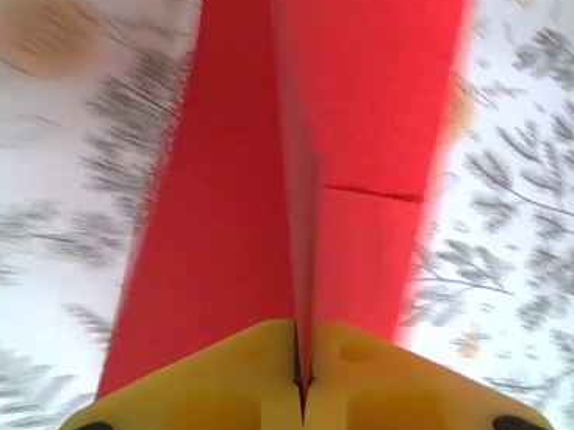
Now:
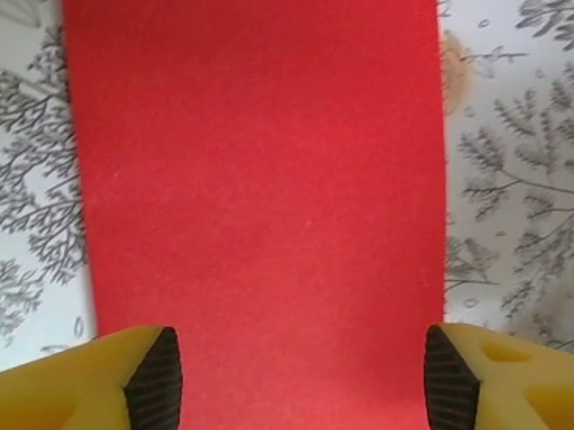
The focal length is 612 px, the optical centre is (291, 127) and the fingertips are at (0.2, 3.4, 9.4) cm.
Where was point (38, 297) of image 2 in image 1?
[122, 244]
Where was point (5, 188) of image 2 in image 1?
[105, 159]
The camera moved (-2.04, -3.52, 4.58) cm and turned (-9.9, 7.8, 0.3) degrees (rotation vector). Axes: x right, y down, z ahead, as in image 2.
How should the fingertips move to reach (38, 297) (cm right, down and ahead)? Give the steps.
Match in image 1: (122, 244)
Lens distortion: small
Corrected for the turn = (122, 244) rotated by (9.9, -7.8, -0.3) degrees = (33, 141)
Disparity in y = 141 - 297 = -156 px
Pixels from centre = 141 - 127 = 14 px
Depth = (focal length * move down - pixels from centre * move ahead) / disparity = (612 * (-3.52) - 14 * 4.58) / (-156) = (-2154.24 - 64.12) / (-156) = -2218.36 / (-156) = 14.2 cm
Right of the camera = (x - centre x) * depth / focal length = (38 - 291) * 14.2 / 612 = -5.9 cm
Down from the camera = (y - centre y) * depth / focal length = (297 - 127) * 14.2 / 612 = 3.9 cm
From the fingertips = (right, down, depth) - fingertips = (-5.9, 3.9, 14.2) - (0.2, 3.4, 9.4) = (-6.1, 0.5, 4.8) cm
Between the fingers? no
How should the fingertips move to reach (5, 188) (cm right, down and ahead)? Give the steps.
Match in image 1: (105, 159)
Lens distortion: small
Corrected for the turn = (105, 159) rotated by (9.9, -7.8, -0.3) degrees = (8, 53)
Disparity in y = 53 - 188 = -135 px
Pixels from centre = 53 - 127 = -74 px
Depth = (focal length * move down - pixels from centre * move ahead) / disparity = (612 * (-3.52) - (-74) * 4.58) / (-135) = (-2154.24 - (-338.92)) / (-135) = -1815.32 / (-135) = 13.4 cm
Right of the camera = (x - centre x) * depth / focal length = (5 - 291) * 13.4 / 612 = -6.3 cm
Down from the camera = (y - centre y) * depth / focal length = (188 - 127) * 13.4 / 612 = 1.3 cm
From the fingertips = (right, down, depth) - fingertips = (-6.3, 1.3, 13.4) - (0.2, 3.4, 9.4) = (-6.5, -2.1, 4.0) cm
Between the fingers? no
